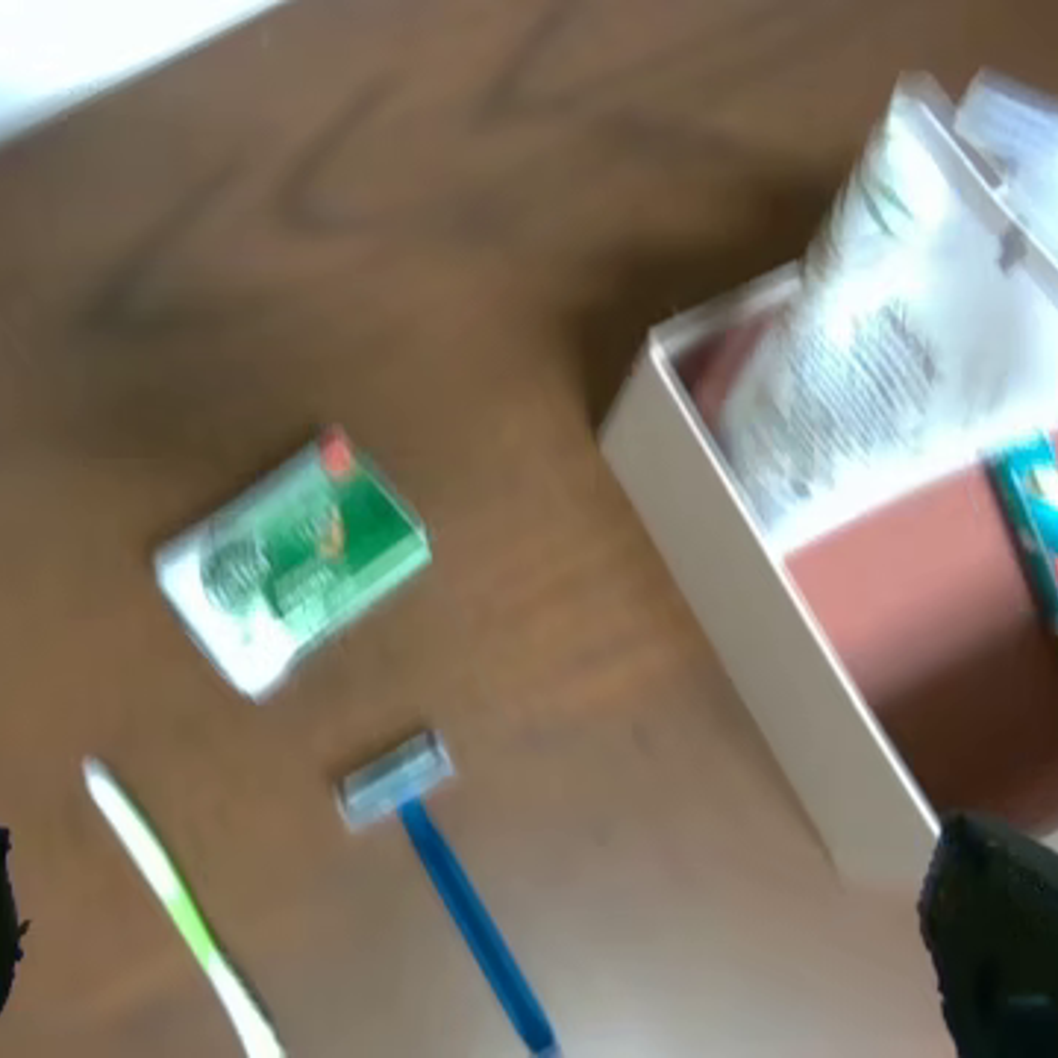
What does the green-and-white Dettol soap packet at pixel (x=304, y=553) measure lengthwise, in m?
About 0.090 metres.
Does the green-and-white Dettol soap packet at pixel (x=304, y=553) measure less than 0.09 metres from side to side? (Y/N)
Y.
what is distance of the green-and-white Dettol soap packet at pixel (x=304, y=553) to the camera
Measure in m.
About 0.348 metres.
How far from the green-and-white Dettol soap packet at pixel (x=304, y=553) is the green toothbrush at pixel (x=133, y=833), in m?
About 0.118 metres.
